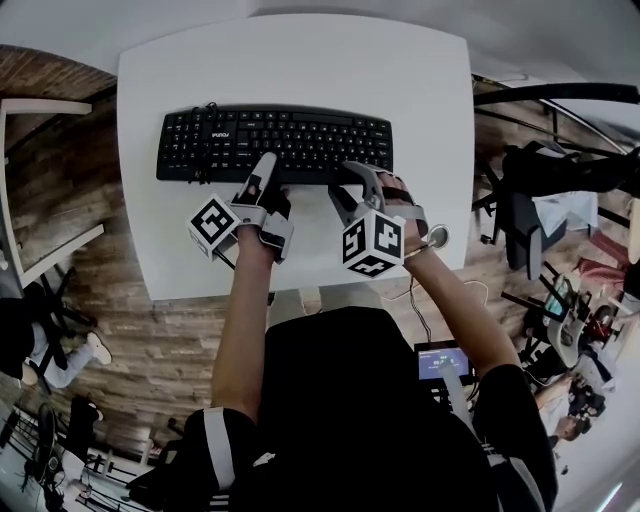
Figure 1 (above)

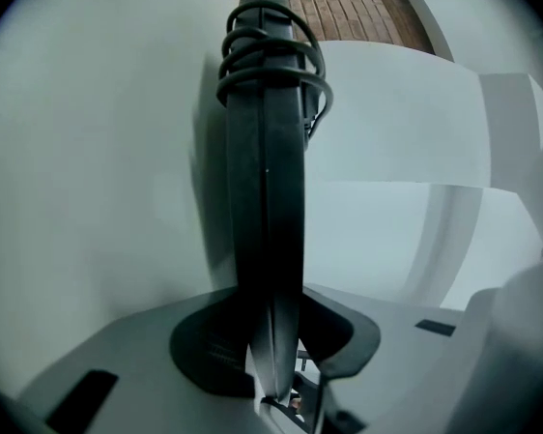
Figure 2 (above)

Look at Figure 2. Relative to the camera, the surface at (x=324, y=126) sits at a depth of 32 centimeters.
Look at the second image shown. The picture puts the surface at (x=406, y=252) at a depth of 46 centimeters.
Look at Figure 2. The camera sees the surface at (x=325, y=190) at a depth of 37 centimeters.
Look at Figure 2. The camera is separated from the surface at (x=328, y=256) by 49 centimeters.
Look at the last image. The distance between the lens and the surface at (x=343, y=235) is 42 centimeters.
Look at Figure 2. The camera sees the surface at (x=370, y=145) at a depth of 30 centimeters.
